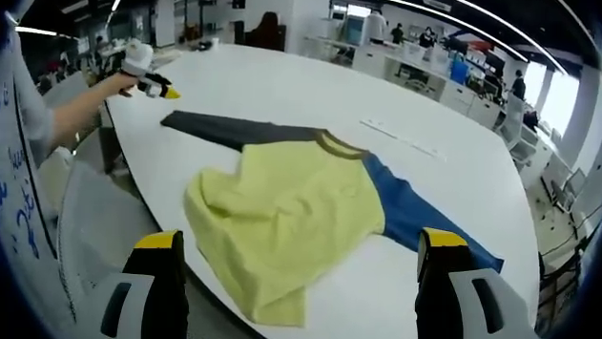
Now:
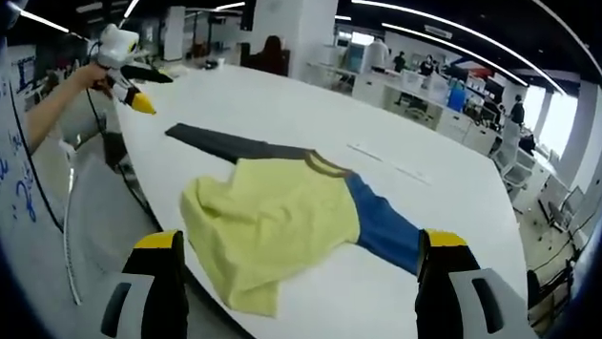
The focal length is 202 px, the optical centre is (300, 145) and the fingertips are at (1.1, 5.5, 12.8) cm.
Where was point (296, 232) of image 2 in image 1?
[317, 227]
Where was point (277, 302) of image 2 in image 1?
[305, 310]
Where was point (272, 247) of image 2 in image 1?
[292, 248]
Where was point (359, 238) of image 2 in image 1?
[384, 228]
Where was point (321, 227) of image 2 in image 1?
[343, 219]
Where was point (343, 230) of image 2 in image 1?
[368, 220]
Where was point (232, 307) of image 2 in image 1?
[256, 322]
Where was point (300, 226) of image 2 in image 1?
[321, 220]
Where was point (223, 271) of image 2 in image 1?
[242, 283]
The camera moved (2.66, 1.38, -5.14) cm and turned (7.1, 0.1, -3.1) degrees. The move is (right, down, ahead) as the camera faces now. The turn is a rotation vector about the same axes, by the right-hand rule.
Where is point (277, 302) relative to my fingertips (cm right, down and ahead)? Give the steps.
Same point in image 1: (305, 310)
Lens distortion: too large to triangulate
Estimated depth ≈ 21.9 cm
Right of the camera ≈ -3.2 cm
Down from the camera ≈ 22.1 cm
From the fingertips = (right, down, depth) - fingertips = (-3.2, 22.1, 21.9) - (1.1, 5.5, 12.8) = (-4.3, 16.6, 9.1) cm
Between the fingers? no
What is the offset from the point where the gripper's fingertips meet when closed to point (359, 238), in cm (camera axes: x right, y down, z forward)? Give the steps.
Same point in image 1: (384, 228)
Lens distortion: large, but it mostly cancels out here
With the camera's turn undone = (384, 228) rotated by (-7.1, -0.1, 3.1) degrees = (383, 264)
Parallax in y = 264 - 238 = 26 px
Pixels from centre = 264 - 145 = 119 px
Depth = (focal length * move down - pixels from centre * move ahead) / parallax = (202 * 1.38 - 119 * (-5.14)) / 26 = (278.76 - (-611.66)) / 26 = 890.42 / 26 = 34.2 cm
Right of the camera ≈ 11.1 cm
Down from the camera ≈ 17.5 cm
From the fingertips = (right, down, depth) - fingertips = (11.1, 17.5, 34.2) - (1.1, 5.5, 12.8) = (10.0, 12.0, 21.4) cm
Between the fingers? no
